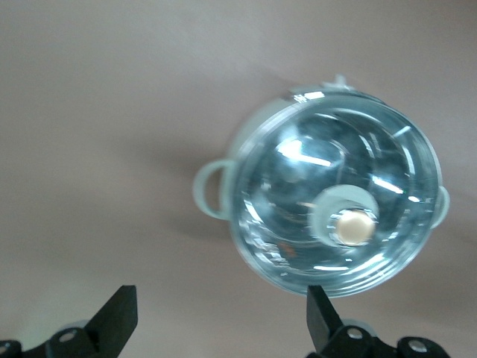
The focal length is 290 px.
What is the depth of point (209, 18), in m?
0.381
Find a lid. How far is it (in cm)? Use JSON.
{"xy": [335, 192], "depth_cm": 28.0}
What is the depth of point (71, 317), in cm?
49.8
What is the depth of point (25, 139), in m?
0.408
